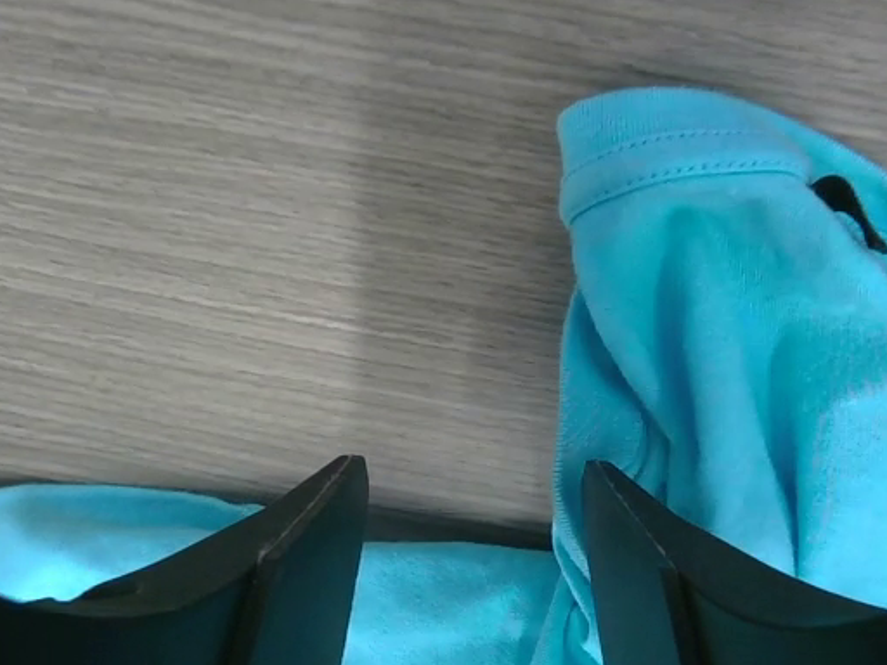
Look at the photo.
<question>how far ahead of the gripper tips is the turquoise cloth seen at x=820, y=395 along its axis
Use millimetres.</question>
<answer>6 mm</answer>
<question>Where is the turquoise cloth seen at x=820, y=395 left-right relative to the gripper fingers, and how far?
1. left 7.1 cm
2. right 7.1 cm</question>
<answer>2</answer>
